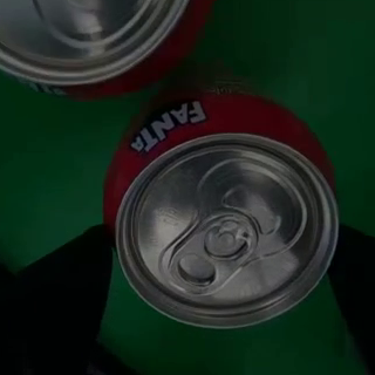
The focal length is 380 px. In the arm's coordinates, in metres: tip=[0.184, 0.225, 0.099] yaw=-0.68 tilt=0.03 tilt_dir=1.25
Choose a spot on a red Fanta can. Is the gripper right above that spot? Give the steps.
Red Fanta can: at (220, 217)
Spot straight below the gripper: (214, 244)
Error right in the image: about -0.001 m
Error up in the image: about 0.015 m
Image right, in the arm's axes = (cos(yaw), sin(yaw)) = (cos(-0.68), sin(-0.68)) = (0.778, -0.629)
Image up, in the arm's axes = (-sin(yaw), cos(yaw)) = (0.629, 0.778)
Move = error right * image right + error up * image up = -0.001 * (0.778, -0.629) + 0.015 * (0.629, 0.778) = (0.009, 0.012) m
New position = tip + move = (0.184, 0.225) + (0.009, 0.012) = (0.193, 0.237) m
Distance to move = sqrt(0.009^2 + 0.012^2) = 0.015 m
Lined up (within 0.02 m)? 0.015 < 0.02, so yes
